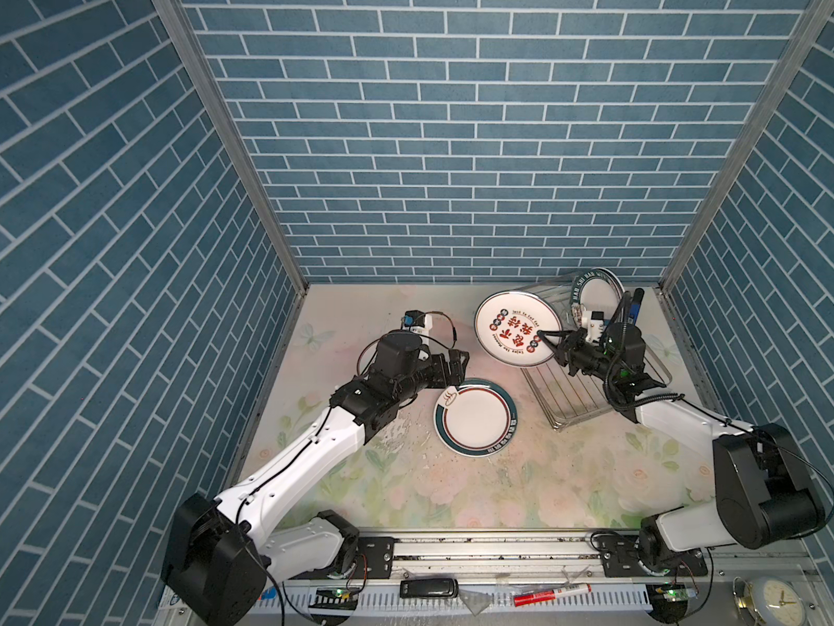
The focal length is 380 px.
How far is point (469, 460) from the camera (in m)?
0.876
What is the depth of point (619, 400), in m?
0.676
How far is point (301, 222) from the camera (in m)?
1.086
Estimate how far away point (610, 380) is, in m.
0.695
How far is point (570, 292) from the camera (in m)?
1.124
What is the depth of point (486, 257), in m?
1.192
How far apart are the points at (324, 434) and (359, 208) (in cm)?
72.3
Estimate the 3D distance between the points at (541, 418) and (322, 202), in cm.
80.8
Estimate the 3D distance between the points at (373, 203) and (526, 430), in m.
0.715
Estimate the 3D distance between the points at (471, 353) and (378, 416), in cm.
27.7
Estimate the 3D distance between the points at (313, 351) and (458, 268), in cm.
50.1
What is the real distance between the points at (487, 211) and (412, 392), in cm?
60.8
